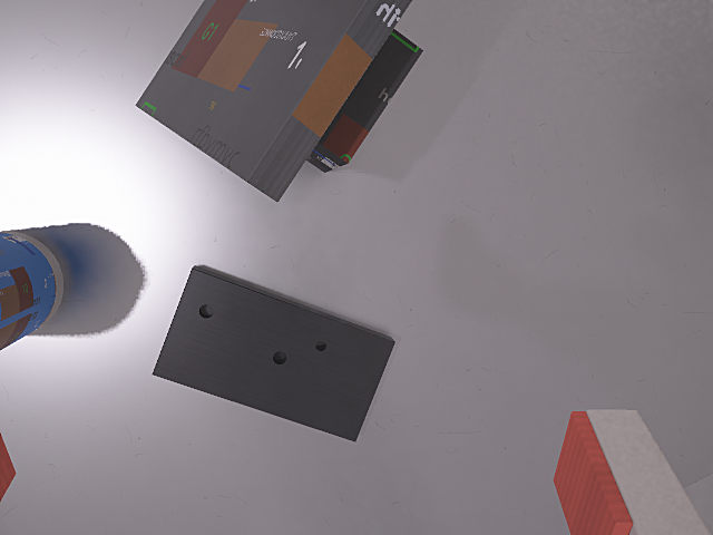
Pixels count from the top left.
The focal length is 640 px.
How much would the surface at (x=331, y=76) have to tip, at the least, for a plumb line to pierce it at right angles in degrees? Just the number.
27

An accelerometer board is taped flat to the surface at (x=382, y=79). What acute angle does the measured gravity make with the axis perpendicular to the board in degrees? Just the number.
0

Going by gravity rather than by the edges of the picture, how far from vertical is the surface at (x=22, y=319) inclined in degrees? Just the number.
0

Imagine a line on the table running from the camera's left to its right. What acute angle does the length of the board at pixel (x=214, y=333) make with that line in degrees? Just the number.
22

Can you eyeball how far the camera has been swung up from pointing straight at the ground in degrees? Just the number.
10

